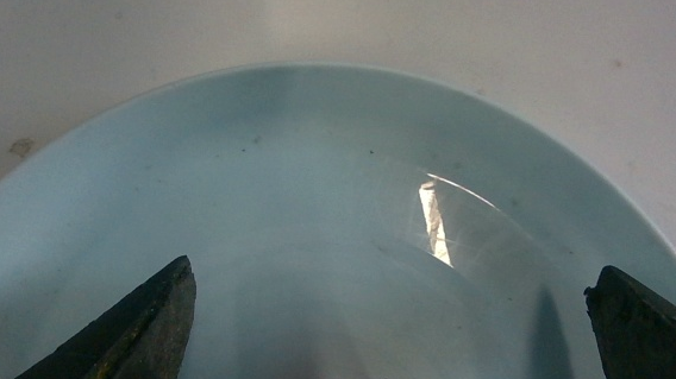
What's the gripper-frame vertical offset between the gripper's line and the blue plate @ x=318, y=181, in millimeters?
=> 6 mm up
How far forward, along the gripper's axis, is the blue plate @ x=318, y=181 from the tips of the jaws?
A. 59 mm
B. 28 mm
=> B.
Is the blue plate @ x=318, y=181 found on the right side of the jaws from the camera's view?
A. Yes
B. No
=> B.
